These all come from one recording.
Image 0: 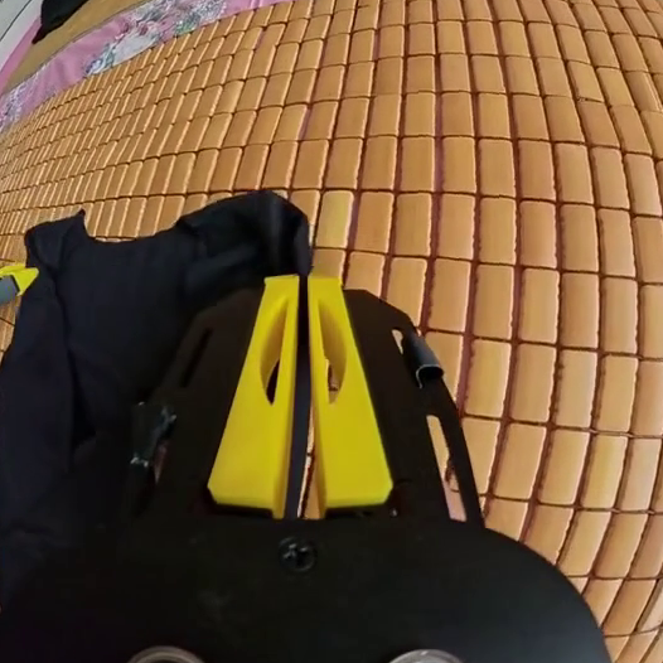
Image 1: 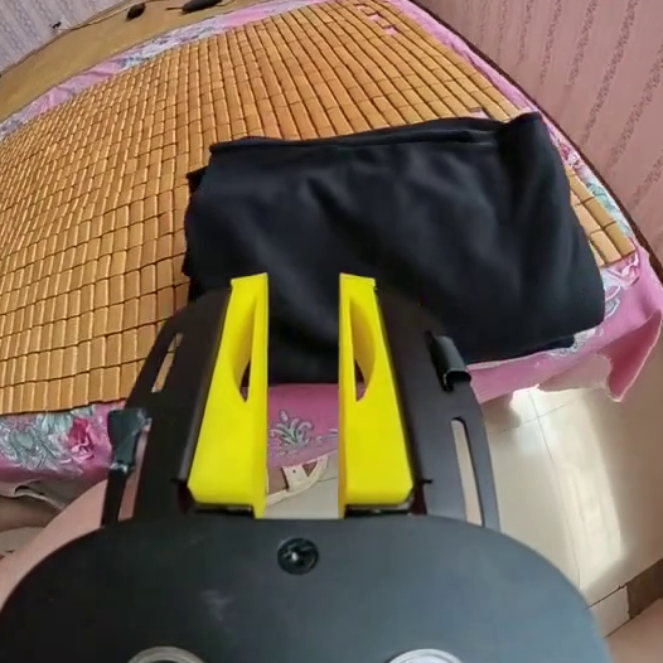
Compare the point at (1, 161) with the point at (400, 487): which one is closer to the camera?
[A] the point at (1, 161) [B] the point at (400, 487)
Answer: B
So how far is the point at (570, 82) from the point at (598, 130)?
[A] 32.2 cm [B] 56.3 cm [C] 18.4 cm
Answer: C
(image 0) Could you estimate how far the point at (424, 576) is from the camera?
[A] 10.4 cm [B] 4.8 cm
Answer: B
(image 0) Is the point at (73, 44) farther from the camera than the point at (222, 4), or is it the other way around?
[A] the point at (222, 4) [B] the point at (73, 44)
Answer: B
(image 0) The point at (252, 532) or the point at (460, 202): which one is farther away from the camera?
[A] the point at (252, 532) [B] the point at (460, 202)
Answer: B
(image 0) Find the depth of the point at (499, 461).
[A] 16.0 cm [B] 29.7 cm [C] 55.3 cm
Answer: A
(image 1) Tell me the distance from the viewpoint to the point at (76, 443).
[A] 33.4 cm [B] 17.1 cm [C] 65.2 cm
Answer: A
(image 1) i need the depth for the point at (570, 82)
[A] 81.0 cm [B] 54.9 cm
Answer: A
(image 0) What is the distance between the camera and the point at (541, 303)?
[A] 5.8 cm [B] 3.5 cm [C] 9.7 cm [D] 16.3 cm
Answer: D
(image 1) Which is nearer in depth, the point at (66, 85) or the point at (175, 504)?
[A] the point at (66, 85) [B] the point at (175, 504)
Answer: B
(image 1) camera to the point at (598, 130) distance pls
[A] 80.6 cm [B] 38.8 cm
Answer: A
